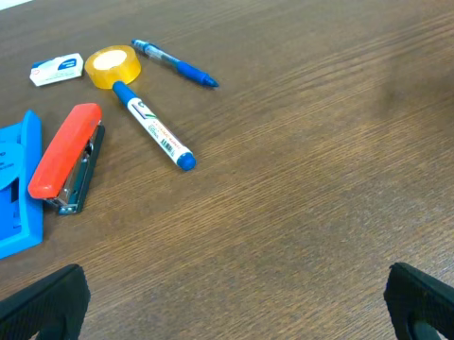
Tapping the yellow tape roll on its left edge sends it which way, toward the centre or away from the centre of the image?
toward the centre
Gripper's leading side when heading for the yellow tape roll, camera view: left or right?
left
